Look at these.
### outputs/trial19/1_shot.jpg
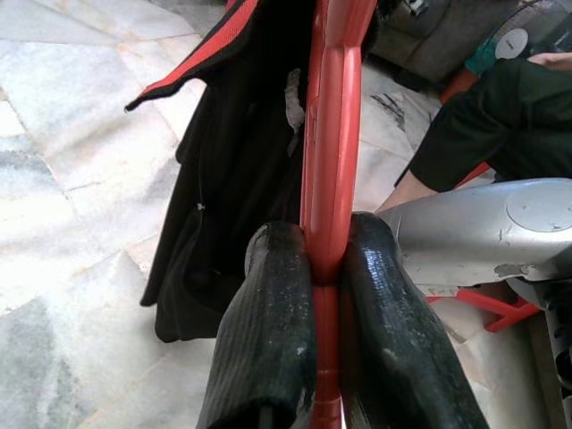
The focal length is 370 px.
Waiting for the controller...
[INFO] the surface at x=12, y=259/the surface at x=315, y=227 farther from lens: The surface at x=12, y=259
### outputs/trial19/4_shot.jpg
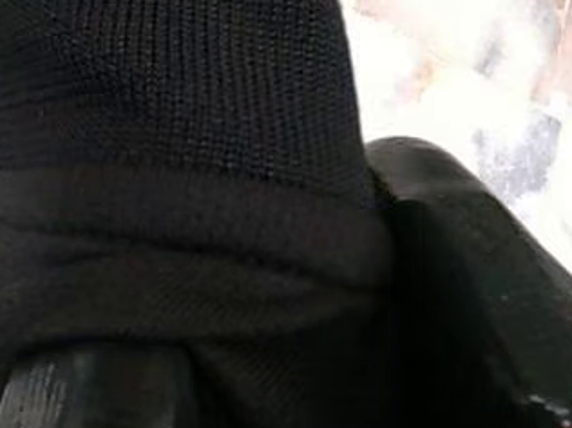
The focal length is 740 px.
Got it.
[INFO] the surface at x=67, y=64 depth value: 6.5 cm
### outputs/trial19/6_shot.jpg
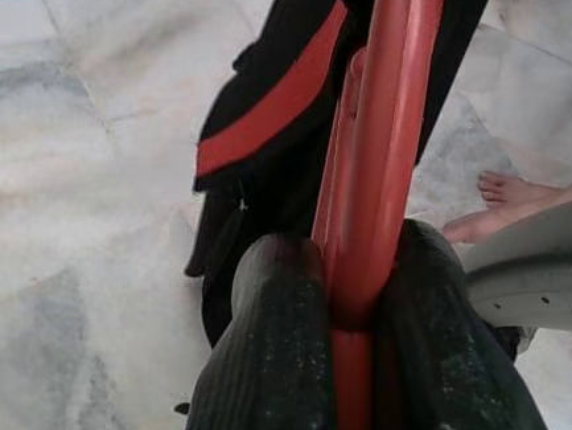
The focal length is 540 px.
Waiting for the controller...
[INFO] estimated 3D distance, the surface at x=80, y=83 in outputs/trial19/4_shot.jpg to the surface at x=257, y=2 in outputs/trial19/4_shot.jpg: 1.8 cm
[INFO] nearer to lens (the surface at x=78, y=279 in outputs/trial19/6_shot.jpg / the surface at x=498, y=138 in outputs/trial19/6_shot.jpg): The surface at x=78, y=279 in outputs/trial19/6_shot.jpg
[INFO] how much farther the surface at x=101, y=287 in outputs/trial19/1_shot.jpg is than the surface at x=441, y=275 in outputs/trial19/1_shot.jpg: 46.8 cm
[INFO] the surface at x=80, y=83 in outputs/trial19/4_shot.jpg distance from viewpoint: 6.5 cm
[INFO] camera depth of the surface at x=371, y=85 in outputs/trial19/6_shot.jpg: 7.2 cm
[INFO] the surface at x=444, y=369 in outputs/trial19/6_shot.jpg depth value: 5.9 cm
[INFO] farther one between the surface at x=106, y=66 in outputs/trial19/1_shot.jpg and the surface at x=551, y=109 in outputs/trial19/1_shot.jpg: The surface at x=106, y=66 in outputs/trial19/1_shot.jpg
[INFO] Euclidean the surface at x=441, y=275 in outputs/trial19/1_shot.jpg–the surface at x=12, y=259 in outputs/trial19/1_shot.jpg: 81.6 cm
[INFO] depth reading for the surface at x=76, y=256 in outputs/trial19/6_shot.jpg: 78.4 cm
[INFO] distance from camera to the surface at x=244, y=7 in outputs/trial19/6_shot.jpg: 103.7 cm
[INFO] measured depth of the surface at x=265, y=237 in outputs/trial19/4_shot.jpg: 6.4 cm
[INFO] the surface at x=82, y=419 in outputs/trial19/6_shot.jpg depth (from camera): 69.7 cm
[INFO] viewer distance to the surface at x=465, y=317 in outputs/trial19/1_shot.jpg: 112.0 cm
